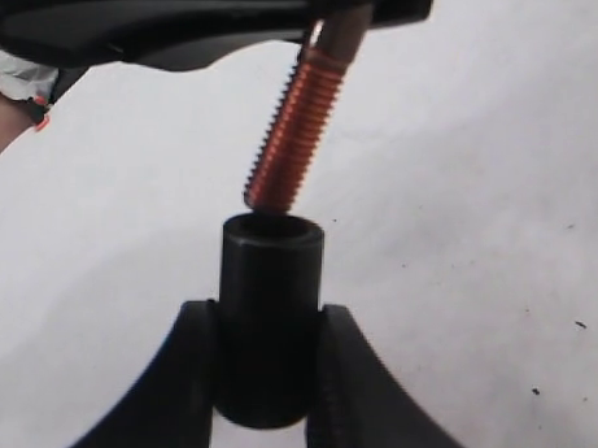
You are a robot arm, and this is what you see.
- the black sleeve at x=271, y=300 distance to camera (centimetres): 10.8
- the spot at pixel x=56, y=352 or the threaded bolt at x=295, y=135 in front: threaded bolt at x=295, y=135
- proximity winner the spot at pixel x=380, y=162 vs the spot at pixel x=548, y=240: spot at pixel x=548, y=240
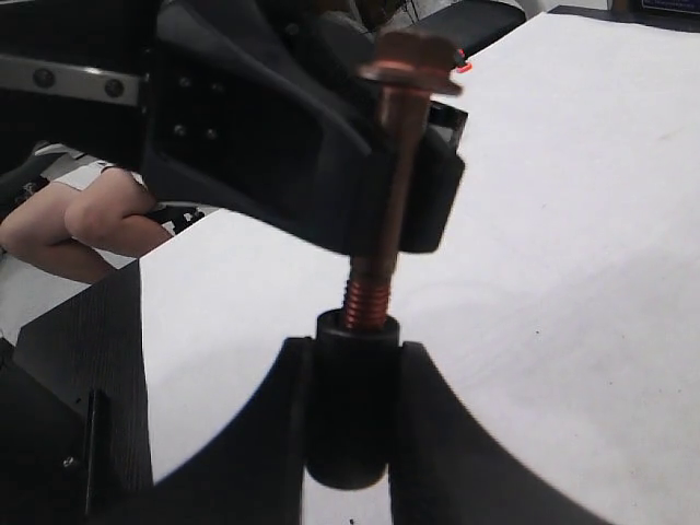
- the black sleeve at x=350, y=408 distance to camera (centimetres): 10.5
- the spot at pixel x=606, y=327 or the spot at pixel x=130, y=464 in front: spot at pixel x=606, y=327
- proximity winner the spot at pixel x=529, y=124 vs the spot at pixel x=7, y=16: spot at pixel x=7, y=16
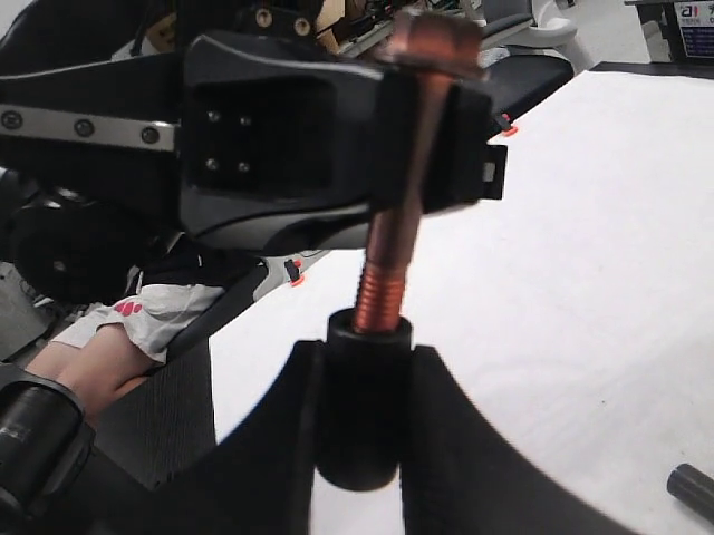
- the spot at pixel x=314, y=287 distance to camera (centimetres): 64.4
- the black sleeve at x=363, y=408 or the spot at pixel x=464, y=356 in front: black sleeve at x=363, y=408
- proximity winner the spot at pixel x=452, y=338 vs the spot at pixel x=578, y=169: spot at pixel x=452, y=338
